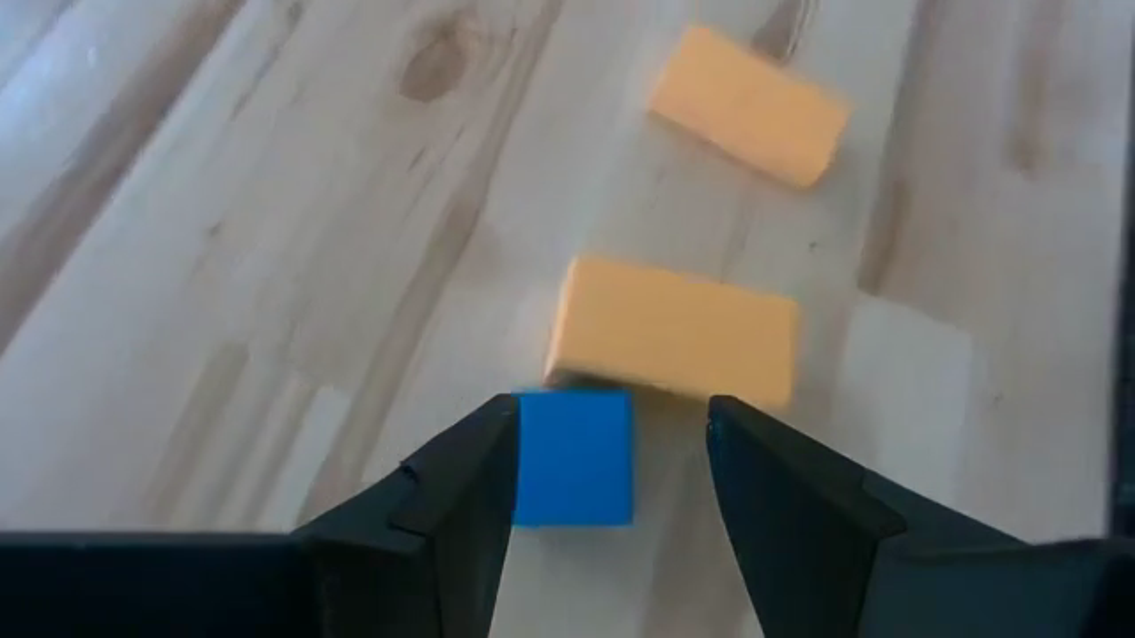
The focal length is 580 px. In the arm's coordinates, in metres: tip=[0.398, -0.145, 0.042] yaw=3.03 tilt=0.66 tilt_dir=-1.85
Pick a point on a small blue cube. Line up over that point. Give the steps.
Small blue cube: at (571, 456)
Where the gripper would land: (601, 439)
Offset right in the image ≈ -0.007 m
Offset up in the image ≈ -0.004 m
Image right, in the arm's axes = (cos(yaw), sin(yaw)) = (cos(3.03), sin(3.03)) = (-0.994, 0.111)
Image up, in the arm's axes = (-sin(yaw), cos(yaw)) = (-0.111, -0.994)
Move = offset right × image right + offset up × image up = -0.007 × (-0.994, 0.111) + (-0.004) × (-0.111, -0.994) = (0.007, 0.003) m
Target = tip + move = (0.398, -0.145) + (0.007, 0.003) = (0.405, -0.142) m
Distance to move = √(0.007² + 0.003²) = 0.008 m
Lined up already (within 0.02 m)? 0.008 < 0.02, so yes
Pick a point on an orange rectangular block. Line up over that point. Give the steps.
Orange rectangular block: at (674, 332)
Where the gripper would land: (601, 439)
Offset right in the image ≈ 0.018 m
Offset up in the image ≈ 0.026 m
Image right, in the arm's axes = (cos(yaw), sin(yaw)) = (cos(3.03), sin(3.03)) = (-0.994, 0.111)
Image up, in the arm's axes = (-sin(yaw), cos(yaw)) = (-0.111, -0.994)
Move = offset right × image right + offset up × image up = 0.018 × (-0.994, 0.111) + 0.026 × (-0.111, -0.994) = (-0.021, -0.024) m
Target = tip + move = (0.398, -0.145) + (-0.021, -0.024) = (0.377, -0.169) m
Distance to move = √((-0.021)² + (-0.024)²) = 0.032 m
Lined up already (within 0.02 m)? 0.032 ≥ 0.02, so no
